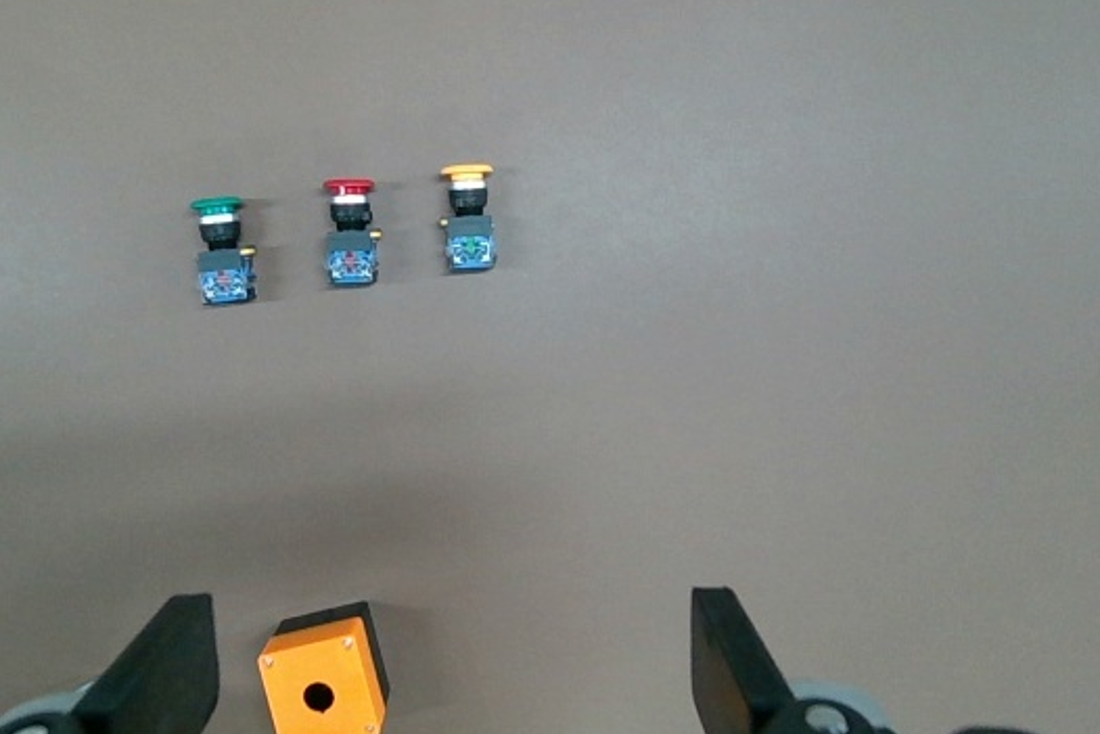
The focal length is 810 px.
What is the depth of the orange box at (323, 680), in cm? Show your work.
Physical span: about 8.3 cm
Edge pixels: (265, 695), (381, 666)
Span in the image = sqrt((381 - 265)^2 + (695 - 666)^2) = 120 px
Depth = focal length * physical span / span in the image = 810 * 8.3 / 120 = 56.0 cm
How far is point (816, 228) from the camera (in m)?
0.626
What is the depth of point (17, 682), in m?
0.636
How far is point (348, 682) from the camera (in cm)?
57.6
